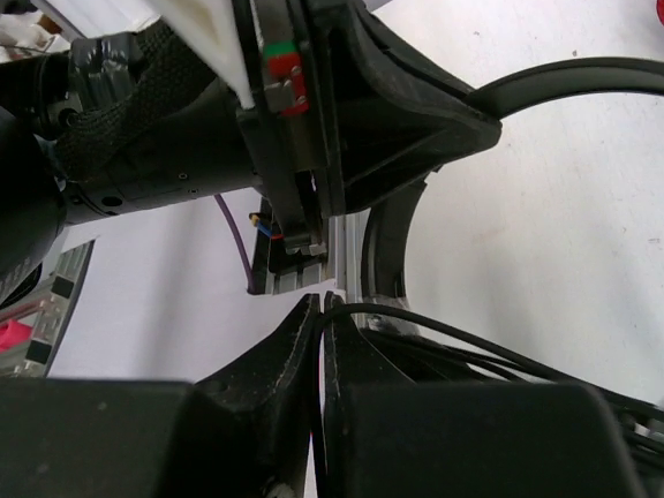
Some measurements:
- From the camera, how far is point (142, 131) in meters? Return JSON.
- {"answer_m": 0.139}
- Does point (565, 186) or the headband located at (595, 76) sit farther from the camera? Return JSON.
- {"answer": "point (565, 186)"}
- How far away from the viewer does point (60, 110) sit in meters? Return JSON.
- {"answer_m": 0.139}
